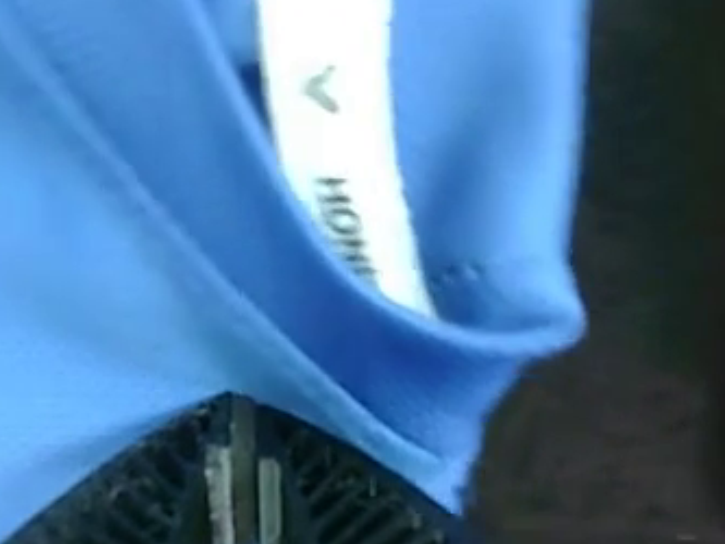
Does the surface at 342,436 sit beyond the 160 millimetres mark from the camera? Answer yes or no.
no

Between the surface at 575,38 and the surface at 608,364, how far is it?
roughly 43 millimetres

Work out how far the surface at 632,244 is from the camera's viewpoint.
roughly 128 millimetres

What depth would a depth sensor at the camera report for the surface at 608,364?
roughly 132 millimetres

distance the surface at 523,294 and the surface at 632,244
roughly 21 millimetres

